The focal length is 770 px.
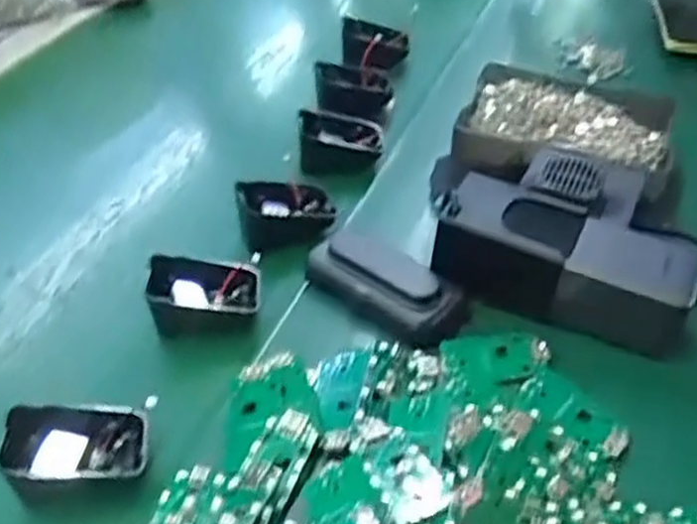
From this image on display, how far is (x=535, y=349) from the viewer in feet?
1.49

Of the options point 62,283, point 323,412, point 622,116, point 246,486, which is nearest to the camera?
point 246,486

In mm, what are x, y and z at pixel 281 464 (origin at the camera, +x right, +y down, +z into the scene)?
(-35, 105, 397)

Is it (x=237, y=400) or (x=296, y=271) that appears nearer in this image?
(x=237, y=400)

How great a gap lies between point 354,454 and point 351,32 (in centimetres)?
48.7

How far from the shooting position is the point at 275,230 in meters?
0.54

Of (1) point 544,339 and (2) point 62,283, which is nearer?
(1) point 544,339

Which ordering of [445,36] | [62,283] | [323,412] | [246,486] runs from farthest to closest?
[445,36] → [62,283] → [323,412] → [246,486]

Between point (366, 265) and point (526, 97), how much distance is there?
0.25 metres

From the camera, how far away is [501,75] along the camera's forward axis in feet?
2.11

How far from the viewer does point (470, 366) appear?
1.472 ft

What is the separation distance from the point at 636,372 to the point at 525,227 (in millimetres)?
112

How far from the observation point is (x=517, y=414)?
1.356ft

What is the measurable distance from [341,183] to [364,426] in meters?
0.29

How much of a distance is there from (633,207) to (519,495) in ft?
0.76

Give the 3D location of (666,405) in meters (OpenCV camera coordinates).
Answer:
(0.194, 0.087, 0.459)

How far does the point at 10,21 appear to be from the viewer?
2.706ft

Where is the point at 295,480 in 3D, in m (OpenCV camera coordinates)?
(-0.027, 0.111, 0.390)

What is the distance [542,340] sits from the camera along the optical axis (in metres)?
0.46

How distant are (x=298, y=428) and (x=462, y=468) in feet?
0.29

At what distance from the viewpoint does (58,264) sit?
1.811 ft

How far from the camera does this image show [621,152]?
1.882ft

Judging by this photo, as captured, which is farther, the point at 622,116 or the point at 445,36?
the point at 445,36
